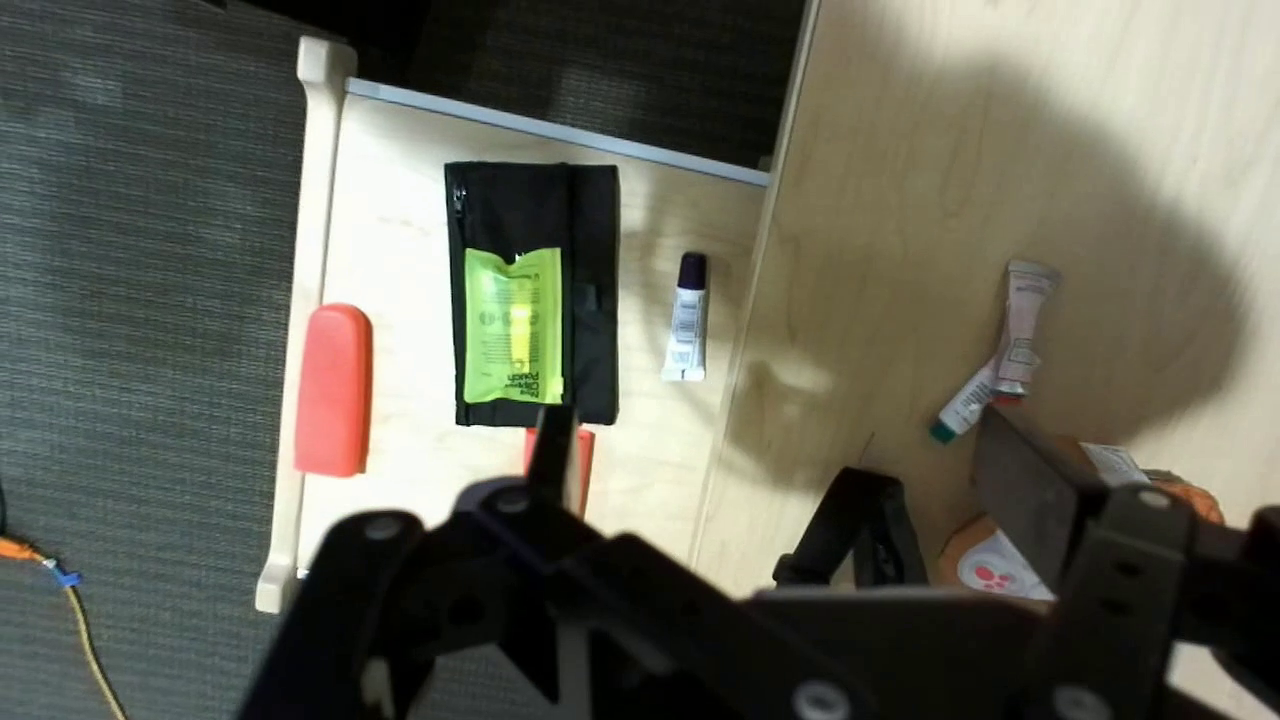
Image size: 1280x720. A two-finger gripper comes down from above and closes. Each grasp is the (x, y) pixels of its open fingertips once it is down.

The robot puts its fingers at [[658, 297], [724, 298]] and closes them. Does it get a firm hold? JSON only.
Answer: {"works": true}

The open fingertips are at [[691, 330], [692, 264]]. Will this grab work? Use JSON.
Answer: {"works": false, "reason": "too_narrow"}

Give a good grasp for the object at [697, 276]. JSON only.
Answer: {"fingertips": [[654, 316], [725, 319]]}

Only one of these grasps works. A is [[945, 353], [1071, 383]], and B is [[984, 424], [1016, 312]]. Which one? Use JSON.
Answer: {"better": "A", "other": "slips"}

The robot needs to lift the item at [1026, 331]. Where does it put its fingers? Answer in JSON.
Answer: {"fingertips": [[968, 356], [1045, 388]]}

